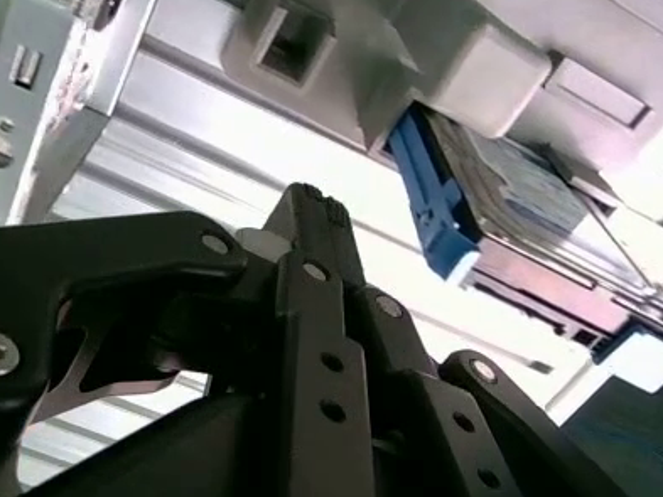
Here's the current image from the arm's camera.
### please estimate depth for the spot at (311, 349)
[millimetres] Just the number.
94

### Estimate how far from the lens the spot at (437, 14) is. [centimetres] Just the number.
25.3

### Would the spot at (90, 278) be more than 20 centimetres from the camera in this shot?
No.

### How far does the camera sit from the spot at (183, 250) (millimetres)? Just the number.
107

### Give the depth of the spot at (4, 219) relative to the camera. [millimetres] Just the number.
186

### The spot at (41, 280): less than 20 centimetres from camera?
Yes.

